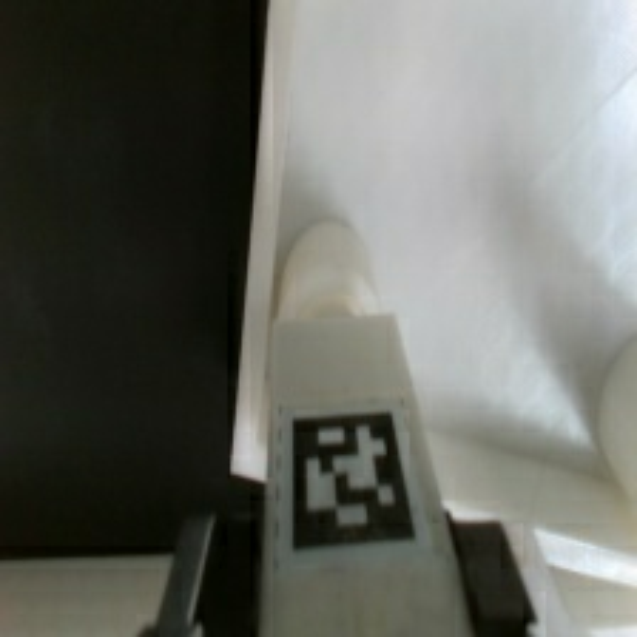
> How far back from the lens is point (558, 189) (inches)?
It's about 5.6 in away.
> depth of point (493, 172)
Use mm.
Maybe 141 mm.
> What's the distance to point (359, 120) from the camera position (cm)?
13.8 cm, roughly.
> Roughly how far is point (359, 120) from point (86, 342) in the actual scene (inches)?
I get 4.1 in.
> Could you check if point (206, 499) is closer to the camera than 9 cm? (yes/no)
No
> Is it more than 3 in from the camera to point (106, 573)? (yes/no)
Yes
